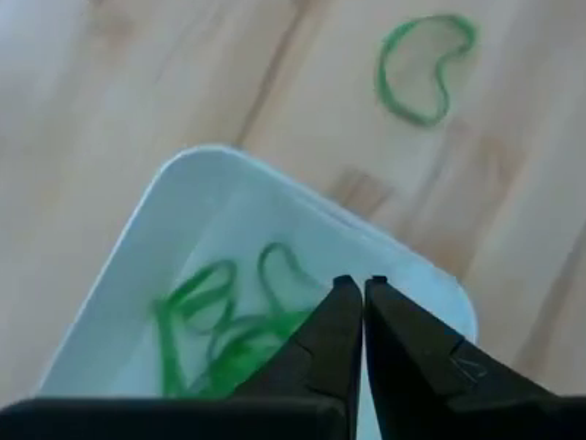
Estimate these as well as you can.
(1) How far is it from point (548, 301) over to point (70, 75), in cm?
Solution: Best guess: 29.4 cm.
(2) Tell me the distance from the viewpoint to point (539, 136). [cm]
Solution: Looks like 24.6 cm.
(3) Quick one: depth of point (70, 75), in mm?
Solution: Roughly 276 mm.
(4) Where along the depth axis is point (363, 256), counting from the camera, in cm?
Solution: It's 25.5 cm away.
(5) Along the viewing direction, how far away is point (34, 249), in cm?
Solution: Roughly 27.7 cm.
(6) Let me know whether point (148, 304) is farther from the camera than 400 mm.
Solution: no
